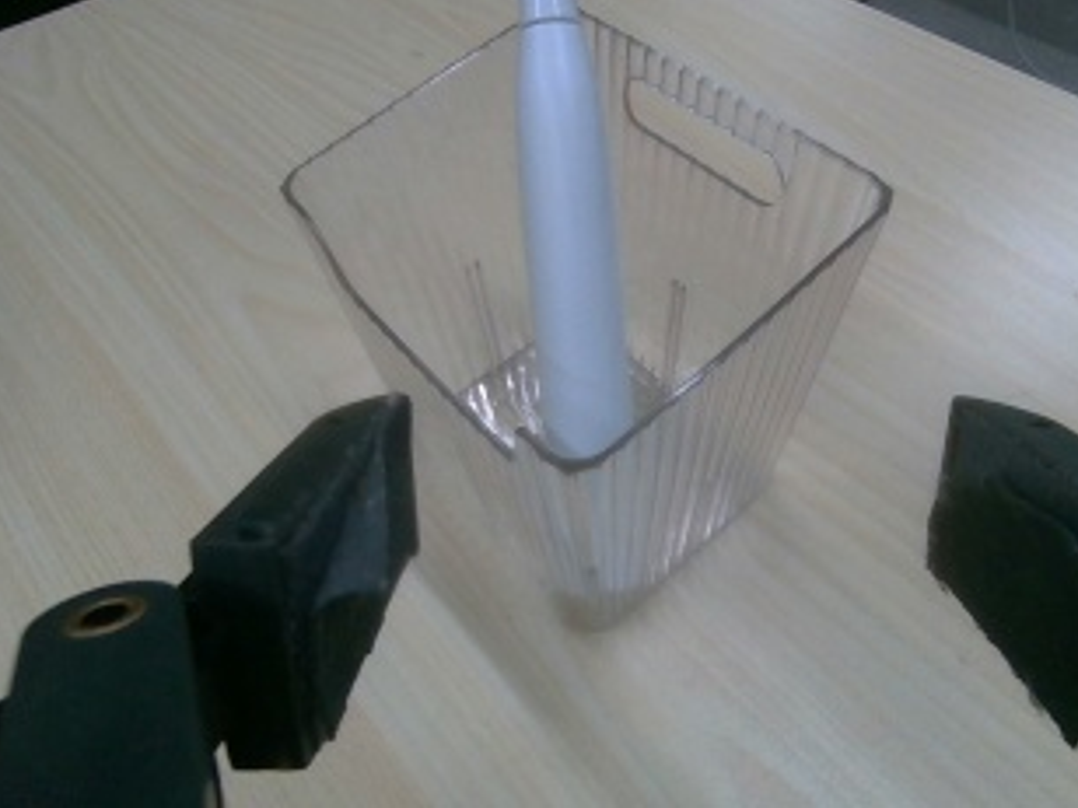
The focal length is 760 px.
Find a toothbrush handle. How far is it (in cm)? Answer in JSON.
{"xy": [572, 267], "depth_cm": 18.6}
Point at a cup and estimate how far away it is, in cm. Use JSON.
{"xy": [705, 404], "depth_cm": 14.4}
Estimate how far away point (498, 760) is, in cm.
20.0
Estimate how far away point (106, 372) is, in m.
0.273
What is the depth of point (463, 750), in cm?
20.1
